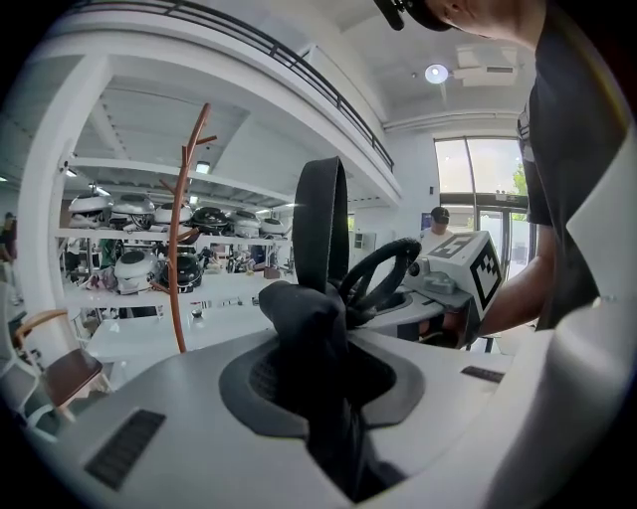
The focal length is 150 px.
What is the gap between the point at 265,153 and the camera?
7.491 ft

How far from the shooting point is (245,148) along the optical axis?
2055mm

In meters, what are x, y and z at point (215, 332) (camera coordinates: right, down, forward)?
(-0.970, 0.728, 1.130)

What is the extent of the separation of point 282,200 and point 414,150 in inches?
183.13

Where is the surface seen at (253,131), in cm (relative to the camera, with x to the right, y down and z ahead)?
(-94.9, -173.6, 167.4)

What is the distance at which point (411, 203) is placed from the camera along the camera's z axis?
12.567ft

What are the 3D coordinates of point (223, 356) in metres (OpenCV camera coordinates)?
(-0.051, 0.054, 0.062)

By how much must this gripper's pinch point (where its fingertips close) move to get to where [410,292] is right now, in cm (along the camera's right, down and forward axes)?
(11.0, -0.2, 6.7)

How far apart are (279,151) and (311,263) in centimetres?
290.0

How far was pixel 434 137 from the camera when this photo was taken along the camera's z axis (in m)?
3.226

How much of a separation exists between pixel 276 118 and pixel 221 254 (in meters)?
5.589

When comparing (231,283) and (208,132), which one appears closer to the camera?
(231,283)

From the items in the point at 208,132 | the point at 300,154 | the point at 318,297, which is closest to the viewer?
the point at 318,297

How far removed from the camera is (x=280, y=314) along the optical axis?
87mm

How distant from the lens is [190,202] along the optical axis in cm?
383.8

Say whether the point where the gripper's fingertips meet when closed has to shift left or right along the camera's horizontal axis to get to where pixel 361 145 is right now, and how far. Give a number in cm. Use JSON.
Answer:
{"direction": "right", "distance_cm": 63.7}

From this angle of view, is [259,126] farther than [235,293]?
Yes

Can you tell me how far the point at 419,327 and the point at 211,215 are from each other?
139.9 cm

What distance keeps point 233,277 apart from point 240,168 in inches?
99.23

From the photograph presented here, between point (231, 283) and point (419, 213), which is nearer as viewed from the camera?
point (231, 283)

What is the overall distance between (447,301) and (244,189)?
1372 millimetres

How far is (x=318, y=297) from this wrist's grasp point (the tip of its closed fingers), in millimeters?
39

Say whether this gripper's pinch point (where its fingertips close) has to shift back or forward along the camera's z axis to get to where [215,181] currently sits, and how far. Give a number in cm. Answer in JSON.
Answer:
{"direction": "forward", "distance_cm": 81.4}

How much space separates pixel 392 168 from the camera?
402.1cm

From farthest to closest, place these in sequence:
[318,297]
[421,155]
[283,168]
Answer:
[421,155] > [283,168] > [318,297]

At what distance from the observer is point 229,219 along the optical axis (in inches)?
49.79

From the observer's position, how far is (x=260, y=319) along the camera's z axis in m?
1.502
